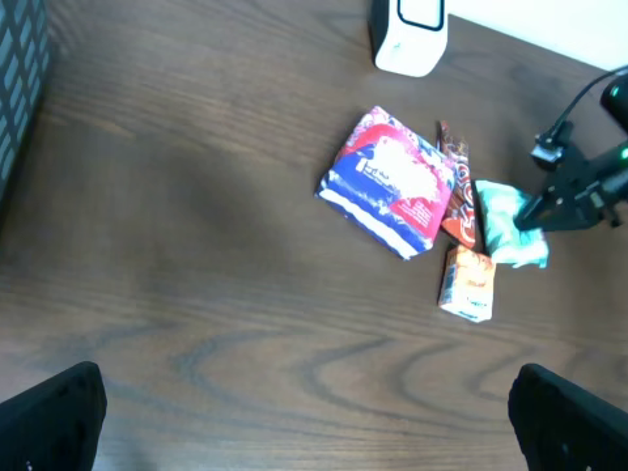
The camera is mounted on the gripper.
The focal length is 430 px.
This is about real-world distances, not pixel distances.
point (x=186, y=18) / point (x=462, y=136) distance:
15.4 inches
camera proximity point (x=462, y=136) vs point (x=241, y=313):
Point (x=241, y=313)
point (x=186, y=18) distance from viewpoint:
19.4 inches
lens-to-point (x=255, y=315) distance:
16.0 inches
point (x=215, y=225) camera range:
16.5 inches
point (x=411, y=386) z-depth:
17.4 inches
lens-to-point (x=39, y=287) distance:
13.6 inches
